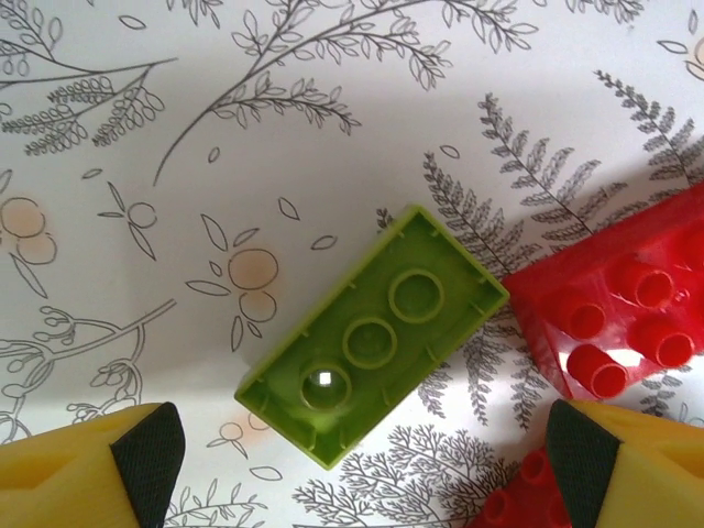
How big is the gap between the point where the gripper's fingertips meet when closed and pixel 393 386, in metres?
0.018

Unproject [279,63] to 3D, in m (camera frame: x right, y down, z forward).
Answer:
(-0.018, -0.048, 0.101)

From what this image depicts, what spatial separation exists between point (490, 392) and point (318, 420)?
49mm

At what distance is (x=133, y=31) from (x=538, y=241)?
4.38 inches

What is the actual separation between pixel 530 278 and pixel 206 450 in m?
0.101

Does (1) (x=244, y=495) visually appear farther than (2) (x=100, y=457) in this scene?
Yes

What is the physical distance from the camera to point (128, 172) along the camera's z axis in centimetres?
10.4

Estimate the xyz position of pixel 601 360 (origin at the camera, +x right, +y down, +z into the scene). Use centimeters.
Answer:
(5.7, 2.2, 9.9)

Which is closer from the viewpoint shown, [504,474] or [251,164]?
[251,164]

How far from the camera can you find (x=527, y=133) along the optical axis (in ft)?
0.350

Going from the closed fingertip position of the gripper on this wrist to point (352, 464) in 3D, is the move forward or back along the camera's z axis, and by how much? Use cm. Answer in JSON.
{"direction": "forward", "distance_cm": 3.1}

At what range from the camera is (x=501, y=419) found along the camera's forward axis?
124 mm

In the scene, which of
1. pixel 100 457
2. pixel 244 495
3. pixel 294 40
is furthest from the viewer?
pixel 244 495

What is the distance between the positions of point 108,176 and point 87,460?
2.64 inches

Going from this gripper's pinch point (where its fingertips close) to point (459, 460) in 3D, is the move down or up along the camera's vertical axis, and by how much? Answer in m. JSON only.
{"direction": "down", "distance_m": 0.024}

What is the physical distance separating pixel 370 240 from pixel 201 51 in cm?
6.0

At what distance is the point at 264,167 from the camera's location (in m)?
0.106

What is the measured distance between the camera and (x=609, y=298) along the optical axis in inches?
3.91

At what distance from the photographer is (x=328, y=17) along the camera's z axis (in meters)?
0.099

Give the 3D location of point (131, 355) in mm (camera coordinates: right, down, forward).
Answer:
(-60, 24, 114)

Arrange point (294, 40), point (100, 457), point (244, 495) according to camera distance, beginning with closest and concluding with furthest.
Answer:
point (100, 457) → point (294, 40) → point (244, 495)

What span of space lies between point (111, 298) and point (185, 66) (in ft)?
0.201

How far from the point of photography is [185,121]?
0.102 meters

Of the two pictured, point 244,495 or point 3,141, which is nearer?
point 3,141

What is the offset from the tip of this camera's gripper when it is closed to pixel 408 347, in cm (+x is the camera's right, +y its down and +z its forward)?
(1.2, -1.3, 1.5)

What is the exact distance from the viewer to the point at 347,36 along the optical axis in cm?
10.0

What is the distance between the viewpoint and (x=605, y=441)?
0.073 metres
